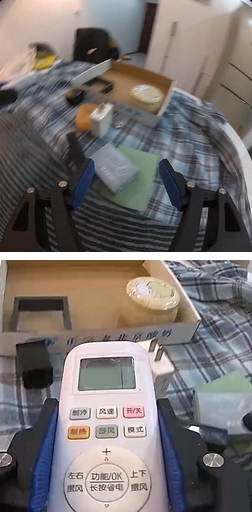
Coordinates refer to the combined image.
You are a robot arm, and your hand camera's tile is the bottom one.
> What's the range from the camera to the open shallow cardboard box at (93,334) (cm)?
about 29.5 centimeters
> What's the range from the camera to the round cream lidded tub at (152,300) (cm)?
about 32.0 centimeters
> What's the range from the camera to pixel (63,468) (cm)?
about 9.5 centimeters
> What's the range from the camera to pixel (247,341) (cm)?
about 37.0 centimeters
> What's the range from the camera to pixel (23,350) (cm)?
about 26.4 centimeters
